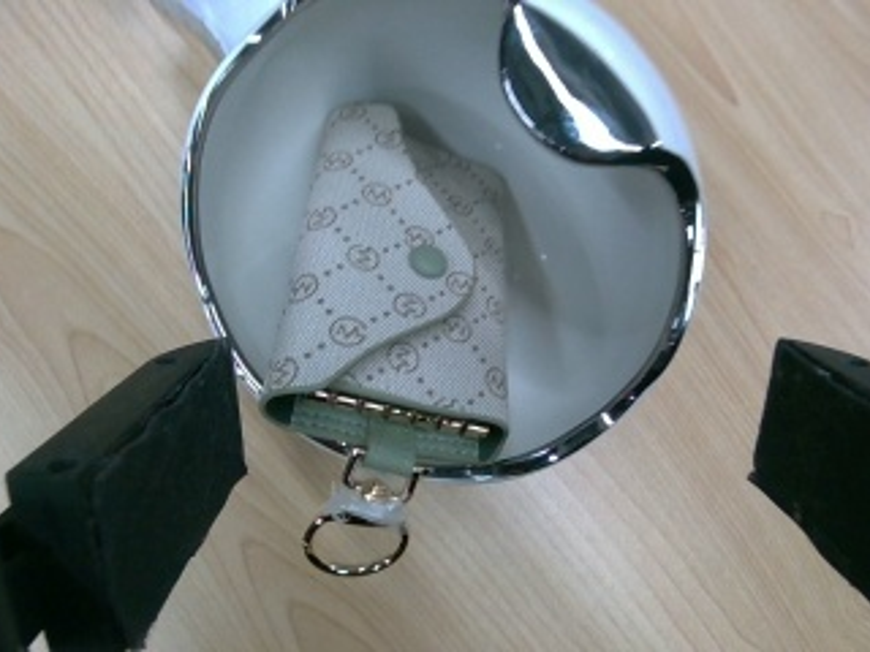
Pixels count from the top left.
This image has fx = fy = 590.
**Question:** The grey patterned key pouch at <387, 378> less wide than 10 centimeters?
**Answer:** Yes

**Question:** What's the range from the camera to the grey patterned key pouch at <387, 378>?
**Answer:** 5.6 inches

